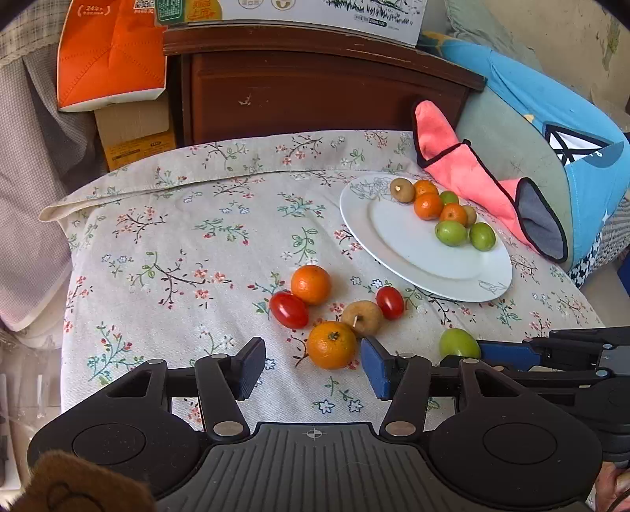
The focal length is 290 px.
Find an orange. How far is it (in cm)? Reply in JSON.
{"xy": [332, 345], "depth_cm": 17.6}
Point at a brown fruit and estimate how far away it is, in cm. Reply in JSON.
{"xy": [361, 317], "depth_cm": 19.2}
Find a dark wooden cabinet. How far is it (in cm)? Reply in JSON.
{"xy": [315, 91], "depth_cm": 32.2}
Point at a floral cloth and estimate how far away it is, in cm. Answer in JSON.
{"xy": [189, 244], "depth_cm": 23.9}
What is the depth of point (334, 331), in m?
0.179
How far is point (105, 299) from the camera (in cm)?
18.9
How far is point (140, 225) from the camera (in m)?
0.247
